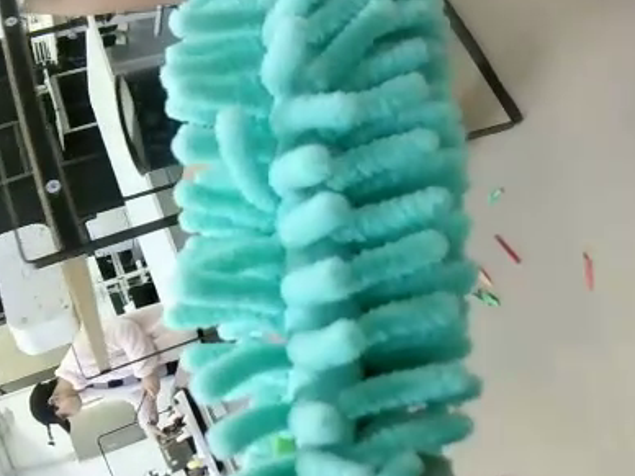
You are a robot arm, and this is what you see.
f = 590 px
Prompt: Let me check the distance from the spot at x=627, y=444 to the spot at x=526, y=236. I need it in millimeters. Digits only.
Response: 196

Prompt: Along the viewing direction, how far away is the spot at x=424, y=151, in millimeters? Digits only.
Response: 104

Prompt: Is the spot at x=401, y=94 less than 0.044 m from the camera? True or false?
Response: false

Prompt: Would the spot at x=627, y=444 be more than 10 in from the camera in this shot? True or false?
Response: true

